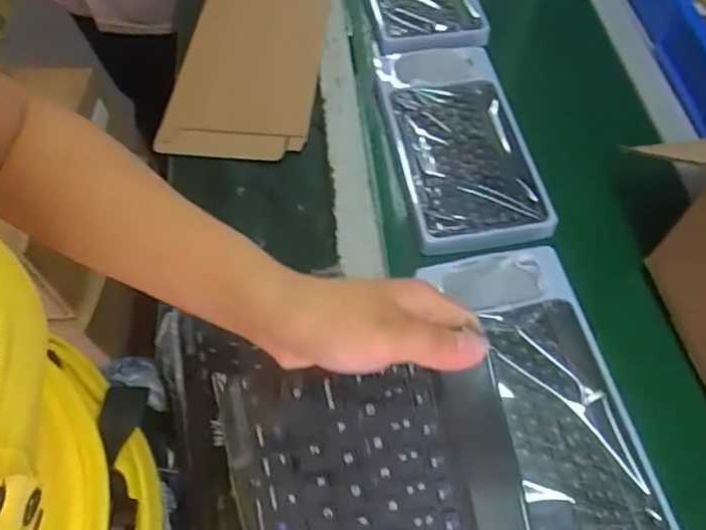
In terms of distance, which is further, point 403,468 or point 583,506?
point 583,506

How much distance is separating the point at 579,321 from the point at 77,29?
1.10 metres

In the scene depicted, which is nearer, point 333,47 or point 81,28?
point 333,47

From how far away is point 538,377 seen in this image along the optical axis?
572 mm

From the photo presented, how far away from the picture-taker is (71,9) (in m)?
1.13

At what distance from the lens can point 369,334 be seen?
0.914ft

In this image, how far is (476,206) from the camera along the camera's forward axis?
0.69 meters

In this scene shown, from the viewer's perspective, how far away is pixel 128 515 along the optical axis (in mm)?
326

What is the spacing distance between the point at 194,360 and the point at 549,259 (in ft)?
1.33

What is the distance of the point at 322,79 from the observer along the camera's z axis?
83.8 cm

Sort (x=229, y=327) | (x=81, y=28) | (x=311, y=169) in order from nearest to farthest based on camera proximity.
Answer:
(x=229, y=327) < (x=311, y=169) < (x=81, y=28)

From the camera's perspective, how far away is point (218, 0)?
0.99 meters

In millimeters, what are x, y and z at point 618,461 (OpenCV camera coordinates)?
(250, 185, 525)

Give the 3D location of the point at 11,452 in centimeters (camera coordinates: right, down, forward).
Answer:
(-11.0, 6.0, 19.1)

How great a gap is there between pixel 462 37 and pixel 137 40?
2.136 ft

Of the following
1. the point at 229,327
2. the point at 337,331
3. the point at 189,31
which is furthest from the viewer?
the point at 189,31

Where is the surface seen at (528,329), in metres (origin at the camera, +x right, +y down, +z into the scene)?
(0.186, 0.068, 0.593)

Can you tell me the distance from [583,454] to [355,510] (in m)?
0.32

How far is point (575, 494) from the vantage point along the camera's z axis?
1.680 ft

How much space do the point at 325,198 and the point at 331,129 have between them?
0.486 feet

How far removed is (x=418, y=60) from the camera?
852 millimetres

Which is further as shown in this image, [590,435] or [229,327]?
[590,435]

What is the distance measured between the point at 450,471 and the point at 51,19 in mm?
1220
